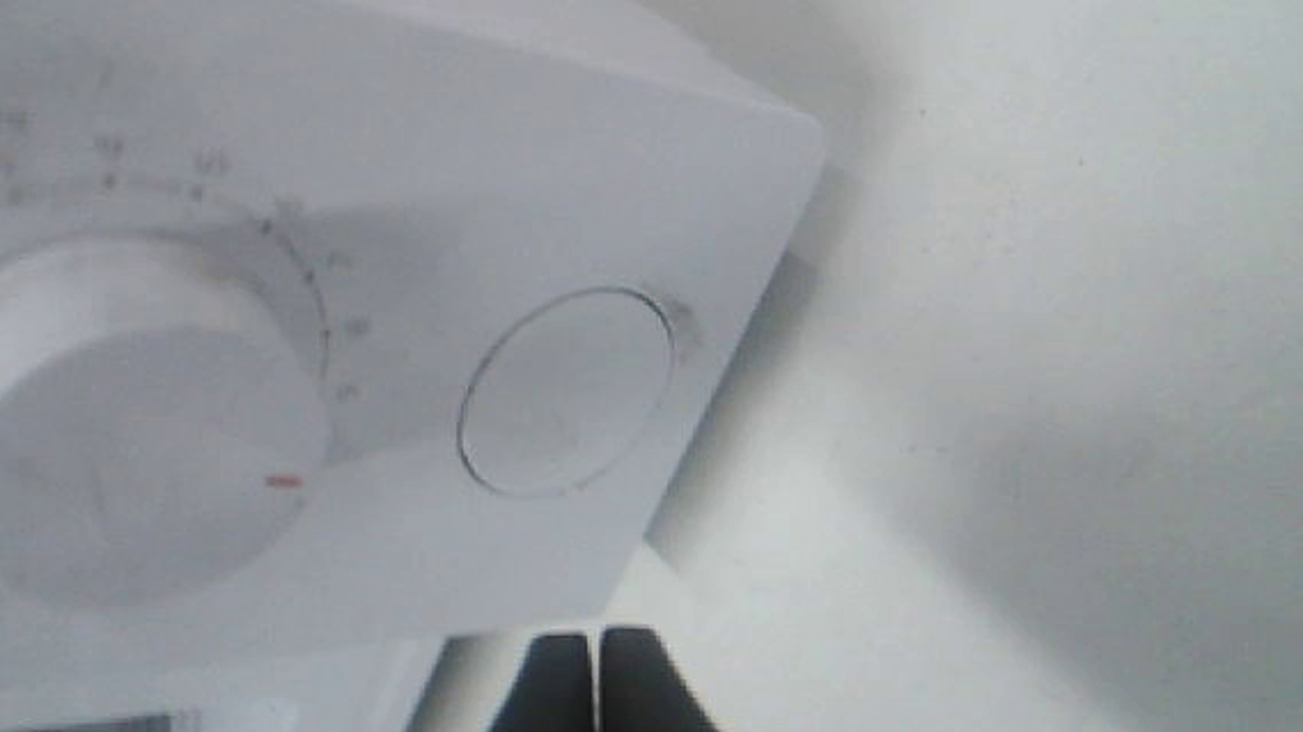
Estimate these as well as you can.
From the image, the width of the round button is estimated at 0.03 m.
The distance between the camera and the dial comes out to 0.11 m.
